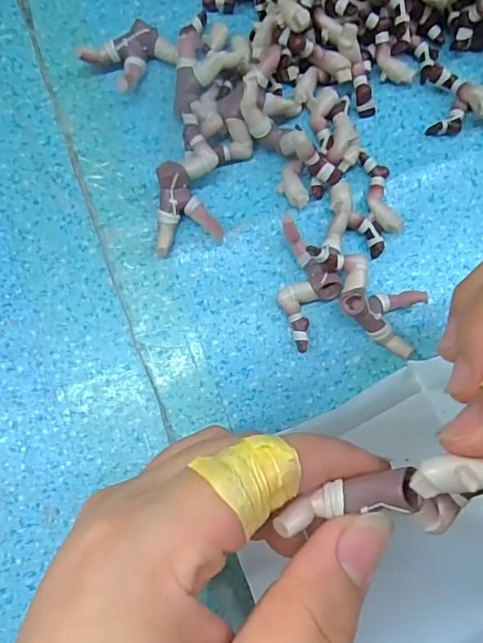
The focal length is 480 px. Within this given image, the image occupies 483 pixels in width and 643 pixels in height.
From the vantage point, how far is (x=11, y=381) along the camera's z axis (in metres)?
0.196

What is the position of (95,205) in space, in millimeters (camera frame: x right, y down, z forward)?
(-63, -50, 206)

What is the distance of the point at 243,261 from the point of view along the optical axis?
0.208 meters

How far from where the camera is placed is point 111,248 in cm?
20.5

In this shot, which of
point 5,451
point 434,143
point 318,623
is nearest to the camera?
point 318,623

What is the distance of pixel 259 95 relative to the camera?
7.74 inches

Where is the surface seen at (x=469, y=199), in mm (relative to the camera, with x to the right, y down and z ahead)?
(103, -55, 217)

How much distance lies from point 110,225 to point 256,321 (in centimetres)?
7.6

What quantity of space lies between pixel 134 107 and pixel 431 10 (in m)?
0.140

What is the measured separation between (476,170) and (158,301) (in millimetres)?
156

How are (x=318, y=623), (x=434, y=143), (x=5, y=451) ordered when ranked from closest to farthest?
(x=318, y=623), (x=5, y=451), (x=434, y=143)

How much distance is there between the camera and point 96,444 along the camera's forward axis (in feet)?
0.639

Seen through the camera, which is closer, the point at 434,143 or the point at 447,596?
the point at 447,596

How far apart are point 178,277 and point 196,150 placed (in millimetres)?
53

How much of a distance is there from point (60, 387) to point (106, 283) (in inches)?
1.85

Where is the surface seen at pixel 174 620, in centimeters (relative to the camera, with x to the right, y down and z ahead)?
(-1.3, 6.0, 9.6)

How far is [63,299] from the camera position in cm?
20.2

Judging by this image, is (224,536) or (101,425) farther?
(101,425)

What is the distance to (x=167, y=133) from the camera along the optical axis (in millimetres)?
214

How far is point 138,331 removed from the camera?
7.90 inches

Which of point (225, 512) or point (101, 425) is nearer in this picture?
point (225, 512)

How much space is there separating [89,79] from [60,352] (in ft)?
0.402

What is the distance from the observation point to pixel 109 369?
199mm
